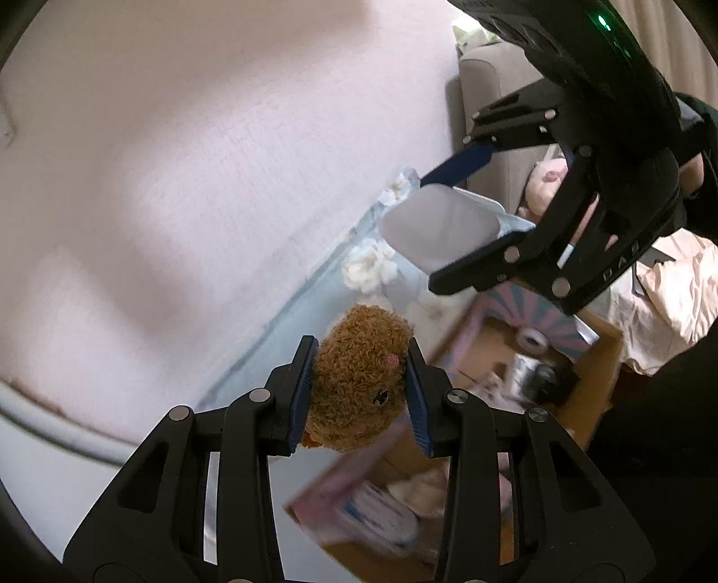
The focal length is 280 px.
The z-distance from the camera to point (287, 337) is 409 millimeters.
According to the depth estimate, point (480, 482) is 47 millimeters from the camera.
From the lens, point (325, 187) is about 380 millimeters away.
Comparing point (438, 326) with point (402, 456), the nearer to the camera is point (402, 456).
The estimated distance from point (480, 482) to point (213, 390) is 432 millimeters.
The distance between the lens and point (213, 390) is 379 millimeters.
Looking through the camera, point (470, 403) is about 73 millimeters away.
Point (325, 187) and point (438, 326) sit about 256 millimeters from each other.
